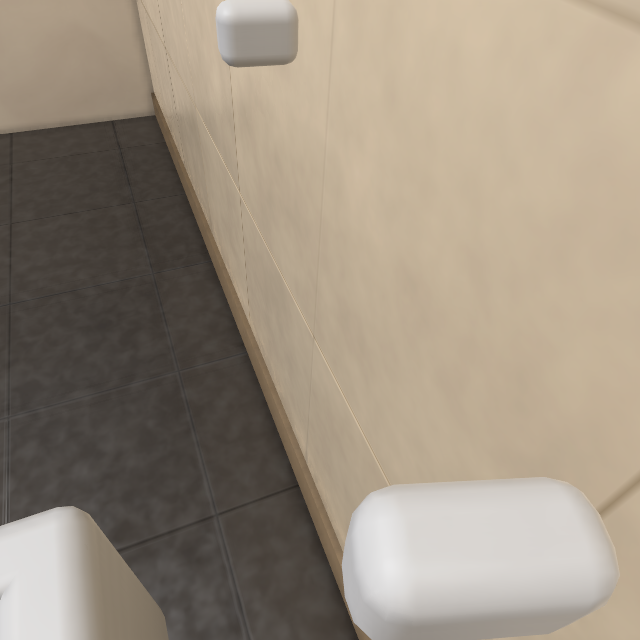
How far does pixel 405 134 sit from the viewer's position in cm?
36.7

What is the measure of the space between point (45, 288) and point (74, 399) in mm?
437

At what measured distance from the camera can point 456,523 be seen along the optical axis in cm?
11.4

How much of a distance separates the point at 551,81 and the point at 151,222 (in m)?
1.64

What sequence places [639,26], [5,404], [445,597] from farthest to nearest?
[5,404], [639,26], [445,597]

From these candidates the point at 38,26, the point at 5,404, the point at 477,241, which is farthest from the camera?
the point at 38,26

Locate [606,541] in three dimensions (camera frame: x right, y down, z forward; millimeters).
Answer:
(67, 51, 115)

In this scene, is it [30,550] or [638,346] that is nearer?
[638,346]

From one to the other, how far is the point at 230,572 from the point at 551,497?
992 millimetres

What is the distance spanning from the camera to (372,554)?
0.11 meters

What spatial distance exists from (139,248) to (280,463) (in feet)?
2.92

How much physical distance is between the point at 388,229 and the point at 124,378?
3.393 ft

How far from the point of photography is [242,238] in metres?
1.08

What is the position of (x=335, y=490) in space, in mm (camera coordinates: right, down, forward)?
(27, 292, 850)

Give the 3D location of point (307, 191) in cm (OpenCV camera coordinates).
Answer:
(-1.5, -15.6, 60.2)

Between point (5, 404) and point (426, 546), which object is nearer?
point (426, 546)

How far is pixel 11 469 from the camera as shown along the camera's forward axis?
1.09m

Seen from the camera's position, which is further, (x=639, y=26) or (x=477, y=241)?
(x=477, y=241)

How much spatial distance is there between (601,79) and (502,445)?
0.772 ft

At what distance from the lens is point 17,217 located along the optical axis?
5.548ft

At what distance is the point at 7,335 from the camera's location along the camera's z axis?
52.89 inches

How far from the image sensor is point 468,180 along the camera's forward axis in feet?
1.02

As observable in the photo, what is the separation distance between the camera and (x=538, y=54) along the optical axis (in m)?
0.24
